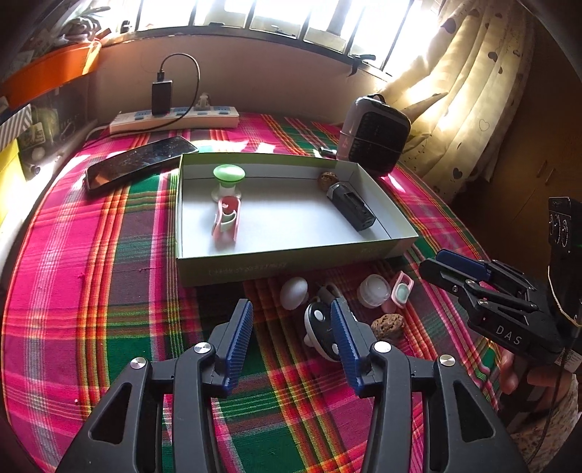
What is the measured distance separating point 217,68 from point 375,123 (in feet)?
1.298

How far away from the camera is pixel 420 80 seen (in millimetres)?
428

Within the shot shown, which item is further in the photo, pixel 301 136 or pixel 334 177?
pixel 301 136

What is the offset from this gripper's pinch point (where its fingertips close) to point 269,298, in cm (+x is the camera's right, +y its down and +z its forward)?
(-1.7, 0.5, 4.1)

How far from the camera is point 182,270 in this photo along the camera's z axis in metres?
0.137

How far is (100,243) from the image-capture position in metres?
0.153

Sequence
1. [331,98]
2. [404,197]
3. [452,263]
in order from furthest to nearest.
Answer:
[331,98]
[404,197]
[452,263]

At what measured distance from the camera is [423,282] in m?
0.232

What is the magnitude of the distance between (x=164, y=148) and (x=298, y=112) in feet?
1.356

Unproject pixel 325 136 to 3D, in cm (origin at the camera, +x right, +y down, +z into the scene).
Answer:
(8.1, -26.0, 47.5)

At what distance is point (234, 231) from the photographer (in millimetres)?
199

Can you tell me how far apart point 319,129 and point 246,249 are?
438 mm

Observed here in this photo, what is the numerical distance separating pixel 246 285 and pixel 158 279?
0.073 meters

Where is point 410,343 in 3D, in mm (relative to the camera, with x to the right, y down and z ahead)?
(111, 89, 173)

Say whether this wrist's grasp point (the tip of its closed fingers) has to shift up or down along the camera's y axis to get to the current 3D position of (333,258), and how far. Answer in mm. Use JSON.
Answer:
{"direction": "up", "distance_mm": 25}

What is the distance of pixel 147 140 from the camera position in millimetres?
290

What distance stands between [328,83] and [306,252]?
22.06 inches

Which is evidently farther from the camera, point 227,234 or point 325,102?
point 325,102

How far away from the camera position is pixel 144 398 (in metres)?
0.047

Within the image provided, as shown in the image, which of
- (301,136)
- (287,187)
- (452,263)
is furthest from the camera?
(301,136)

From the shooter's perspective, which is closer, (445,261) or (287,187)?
(445,261)

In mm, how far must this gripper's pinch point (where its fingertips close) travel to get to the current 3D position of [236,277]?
55

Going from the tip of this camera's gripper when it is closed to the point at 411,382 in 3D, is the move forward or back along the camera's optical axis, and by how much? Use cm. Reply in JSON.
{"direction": "back", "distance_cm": 7.5}

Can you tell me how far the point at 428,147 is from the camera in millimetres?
657

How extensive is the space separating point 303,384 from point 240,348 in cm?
7.6

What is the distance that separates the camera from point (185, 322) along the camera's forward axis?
0.140 metres

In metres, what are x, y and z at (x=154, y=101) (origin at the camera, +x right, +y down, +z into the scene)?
(-0.248, -0.265, 0.286)
